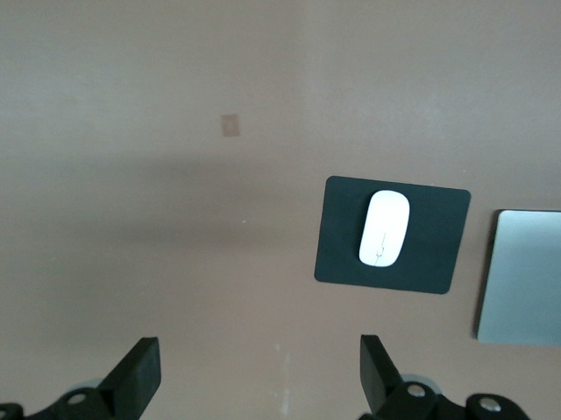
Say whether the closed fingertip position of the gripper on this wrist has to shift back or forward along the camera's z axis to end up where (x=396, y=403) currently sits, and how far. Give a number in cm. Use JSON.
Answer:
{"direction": "back", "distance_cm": 6.6}

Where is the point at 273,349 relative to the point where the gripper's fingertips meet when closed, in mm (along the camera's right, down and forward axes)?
(-5, 157, 383)

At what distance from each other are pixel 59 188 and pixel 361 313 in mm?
493

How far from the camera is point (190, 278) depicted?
523 millimetres

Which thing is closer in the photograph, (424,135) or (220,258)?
(424,135)

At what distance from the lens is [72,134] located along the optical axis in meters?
0.478

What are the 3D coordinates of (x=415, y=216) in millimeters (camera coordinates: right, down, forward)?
(192, 4, 490)

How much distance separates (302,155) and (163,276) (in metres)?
0.282

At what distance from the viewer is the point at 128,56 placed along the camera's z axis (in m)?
0.451

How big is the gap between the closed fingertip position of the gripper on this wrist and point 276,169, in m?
0.340

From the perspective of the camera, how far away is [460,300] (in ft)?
1.699

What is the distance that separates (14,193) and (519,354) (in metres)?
0.817

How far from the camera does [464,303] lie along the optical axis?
51.9cm

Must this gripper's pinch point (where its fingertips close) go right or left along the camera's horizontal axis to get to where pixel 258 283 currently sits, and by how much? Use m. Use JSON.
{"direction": "left", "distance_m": 0.028}

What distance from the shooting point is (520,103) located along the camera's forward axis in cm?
45.0

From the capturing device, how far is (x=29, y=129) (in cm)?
47.8

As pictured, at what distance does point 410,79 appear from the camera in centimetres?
44.7

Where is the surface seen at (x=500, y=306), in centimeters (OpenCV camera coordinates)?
(33.0, 14.2, 51.3)

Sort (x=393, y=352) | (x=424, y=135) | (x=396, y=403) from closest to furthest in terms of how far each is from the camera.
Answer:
(x=396, y=403) → (x=424, y=135) → (x=393, y=352)

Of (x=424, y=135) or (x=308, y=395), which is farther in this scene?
(x=308, y=395)

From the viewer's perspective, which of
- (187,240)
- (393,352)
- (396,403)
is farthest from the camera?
(393,352)

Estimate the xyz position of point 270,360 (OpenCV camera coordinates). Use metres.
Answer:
(-0.021, 0.239, 0.552)

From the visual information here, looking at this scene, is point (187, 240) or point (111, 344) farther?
point (111, 344)

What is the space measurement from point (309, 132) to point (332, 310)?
27.2cm

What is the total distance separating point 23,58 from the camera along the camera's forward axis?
0.456 metres

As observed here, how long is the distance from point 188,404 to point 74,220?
0.359 meters

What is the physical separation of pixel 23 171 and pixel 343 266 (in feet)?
1.613
